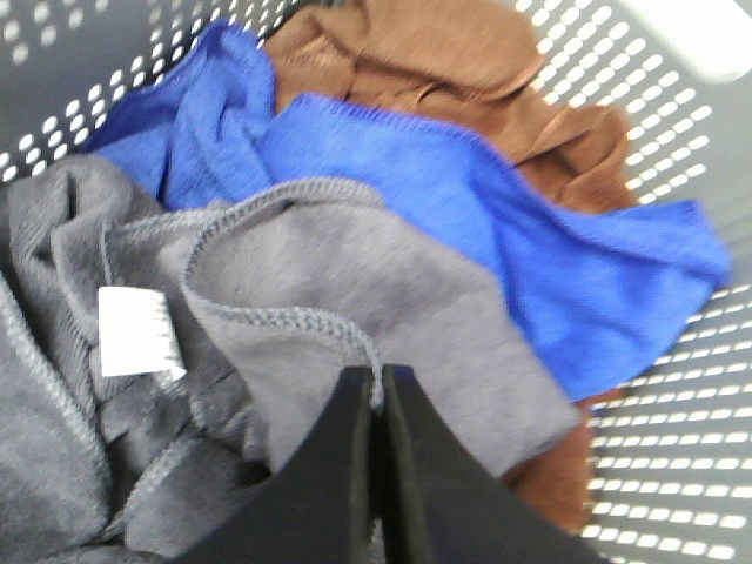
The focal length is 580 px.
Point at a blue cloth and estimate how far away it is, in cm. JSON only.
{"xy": [604, 288], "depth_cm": 25.7}
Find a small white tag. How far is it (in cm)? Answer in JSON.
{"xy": [136, 331], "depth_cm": 18.0}
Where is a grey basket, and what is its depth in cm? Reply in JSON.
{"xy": [672, 487], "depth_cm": 20.6}
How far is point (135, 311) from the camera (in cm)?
18.2
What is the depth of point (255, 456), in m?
0.20
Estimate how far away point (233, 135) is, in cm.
24.2
